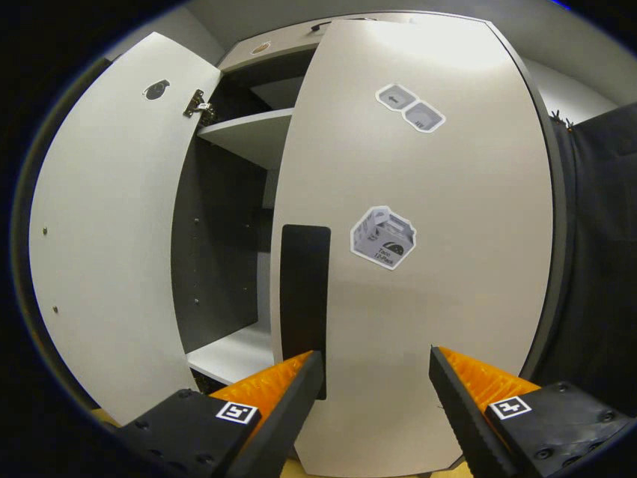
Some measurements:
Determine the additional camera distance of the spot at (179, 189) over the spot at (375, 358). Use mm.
172mm

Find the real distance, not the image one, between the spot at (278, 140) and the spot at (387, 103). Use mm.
258mm

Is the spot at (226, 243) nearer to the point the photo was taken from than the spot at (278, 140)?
No

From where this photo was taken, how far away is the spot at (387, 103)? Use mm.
170mm

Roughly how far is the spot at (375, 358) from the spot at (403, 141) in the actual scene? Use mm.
198mm

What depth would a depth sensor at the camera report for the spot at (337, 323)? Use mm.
174mm

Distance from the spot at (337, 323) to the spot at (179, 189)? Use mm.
338mm

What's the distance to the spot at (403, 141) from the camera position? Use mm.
166mm

